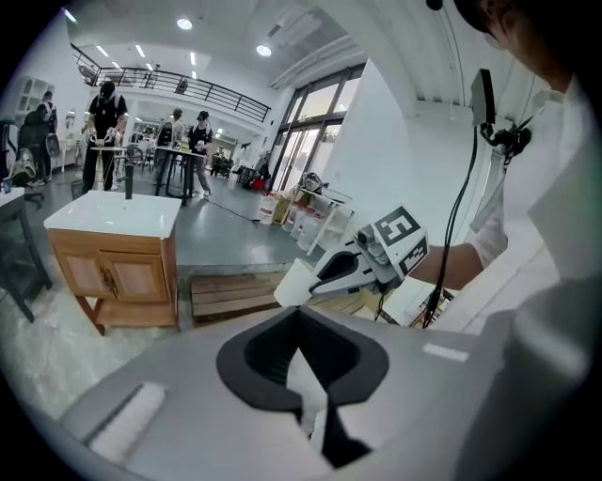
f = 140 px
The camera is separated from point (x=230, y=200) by 275 centimetres.
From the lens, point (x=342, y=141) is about 225 centimetres away.
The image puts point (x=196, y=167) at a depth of 194 centimetres.
